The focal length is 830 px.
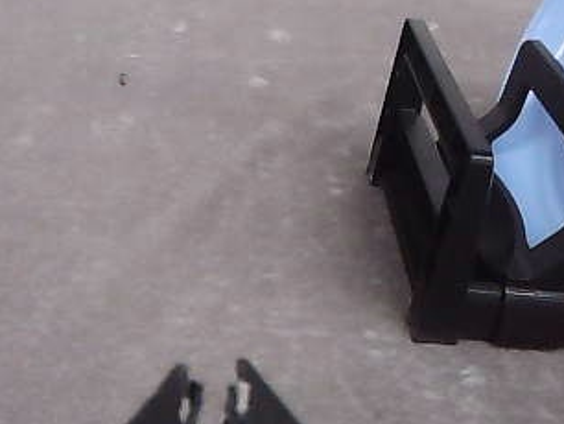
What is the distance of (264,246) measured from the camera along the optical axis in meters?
0.35

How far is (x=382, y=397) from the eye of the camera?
0.29 m

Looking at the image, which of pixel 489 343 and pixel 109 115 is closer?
pixel 489 343

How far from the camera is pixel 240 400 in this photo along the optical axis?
0.403 ft

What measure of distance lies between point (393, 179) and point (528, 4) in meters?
0.34

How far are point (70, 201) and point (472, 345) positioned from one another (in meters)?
0.17

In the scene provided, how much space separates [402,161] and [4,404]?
0.651 feet

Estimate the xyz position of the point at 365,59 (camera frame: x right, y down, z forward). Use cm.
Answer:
(5.2, -9.5, 52.7)

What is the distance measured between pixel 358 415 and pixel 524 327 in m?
0.08

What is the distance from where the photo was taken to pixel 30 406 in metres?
0.26

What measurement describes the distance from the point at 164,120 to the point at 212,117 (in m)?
0.03

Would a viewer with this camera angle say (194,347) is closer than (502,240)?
Yes

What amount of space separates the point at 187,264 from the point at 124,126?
0.11 metres

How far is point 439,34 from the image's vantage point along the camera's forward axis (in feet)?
1.90

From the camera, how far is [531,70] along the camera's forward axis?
1.183ft

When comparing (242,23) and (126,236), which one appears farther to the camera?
(242,23)

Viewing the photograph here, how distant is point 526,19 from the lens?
24.64 inches

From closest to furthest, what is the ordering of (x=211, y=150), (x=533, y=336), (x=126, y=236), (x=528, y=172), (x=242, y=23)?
(x=533, y=336) → (x=126, y=236) → (x=528, y=172) → (x=211, y=150) → (x=242, y=23)

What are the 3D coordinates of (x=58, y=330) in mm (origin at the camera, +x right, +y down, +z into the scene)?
(-78, 42, 288)

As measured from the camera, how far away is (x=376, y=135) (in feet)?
1.33

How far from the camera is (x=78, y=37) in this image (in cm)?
49.7

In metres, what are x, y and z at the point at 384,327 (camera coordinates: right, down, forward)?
(0.038, 0.043, 0.317)

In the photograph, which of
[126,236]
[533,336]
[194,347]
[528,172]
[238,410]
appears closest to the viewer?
[238,410]
